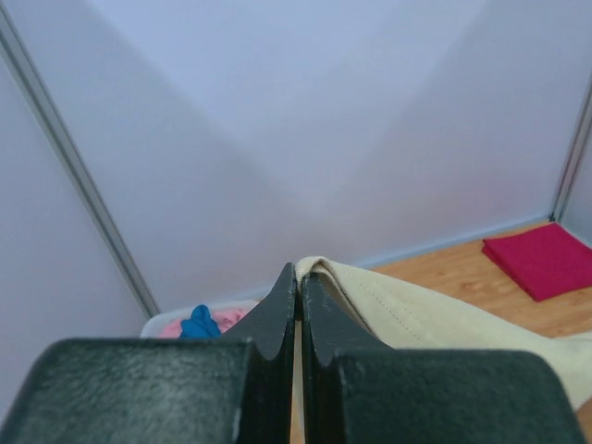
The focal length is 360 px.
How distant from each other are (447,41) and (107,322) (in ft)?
2.94

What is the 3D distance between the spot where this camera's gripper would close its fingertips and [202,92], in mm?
630

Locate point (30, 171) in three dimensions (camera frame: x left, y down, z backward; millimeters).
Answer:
(433, -85, -568)

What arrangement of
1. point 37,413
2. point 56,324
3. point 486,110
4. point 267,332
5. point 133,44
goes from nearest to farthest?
1. point 37,413
2. point 267,332
3. point 56,324
4. point 133,44
5. point 486,110

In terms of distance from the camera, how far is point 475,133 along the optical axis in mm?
884

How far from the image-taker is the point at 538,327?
77.3 centimetres

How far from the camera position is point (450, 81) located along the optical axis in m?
0.80

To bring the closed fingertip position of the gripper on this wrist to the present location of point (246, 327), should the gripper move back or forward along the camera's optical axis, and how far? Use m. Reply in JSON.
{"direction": "back", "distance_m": 0.065}

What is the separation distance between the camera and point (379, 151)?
2.771 feet

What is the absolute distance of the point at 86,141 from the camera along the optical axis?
0.68 metres

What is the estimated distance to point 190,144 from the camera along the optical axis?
28.81 inches

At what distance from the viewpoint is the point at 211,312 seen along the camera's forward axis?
78.0cm

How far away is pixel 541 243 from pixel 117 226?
1.06 metres

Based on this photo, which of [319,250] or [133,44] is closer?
[133,44]

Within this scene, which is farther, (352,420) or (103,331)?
(103,331)

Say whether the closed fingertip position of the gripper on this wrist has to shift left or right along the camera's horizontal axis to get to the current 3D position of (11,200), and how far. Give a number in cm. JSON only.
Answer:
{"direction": "left", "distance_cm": 41.3}

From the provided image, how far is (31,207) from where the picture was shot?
55.0 centimetres

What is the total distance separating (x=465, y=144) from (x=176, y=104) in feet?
2.23

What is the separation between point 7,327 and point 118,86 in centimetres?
42.9

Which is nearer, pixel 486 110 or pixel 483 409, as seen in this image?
pixel 483 409

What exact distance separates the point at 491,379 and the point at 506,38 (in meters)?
0.95

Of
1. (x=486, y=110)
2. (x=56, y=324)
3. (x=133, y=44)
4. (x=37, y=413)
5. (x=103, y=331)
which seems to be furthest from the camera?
(x=486, y=110)

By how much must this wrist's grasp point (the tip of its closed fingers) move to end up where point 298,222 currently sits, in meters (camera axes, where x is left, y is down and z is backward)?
(0.009, -0.026, -0.749)

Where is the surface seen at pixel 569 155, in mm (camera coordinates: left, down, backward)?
(-740, -191, -989)

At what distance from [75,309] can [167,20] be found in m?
0.52

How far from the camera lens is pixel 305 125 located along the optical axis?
0.77 metres

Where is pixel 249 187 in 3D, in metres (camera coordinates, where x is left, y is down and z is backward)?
(0.119, -0.084, -0.814)
